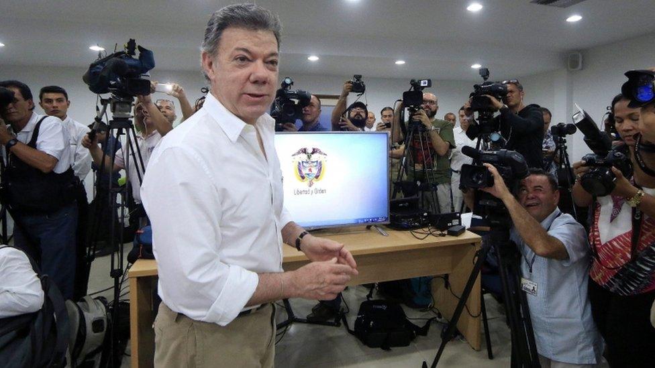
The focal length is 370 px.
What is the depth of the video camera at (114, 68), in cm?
171.6
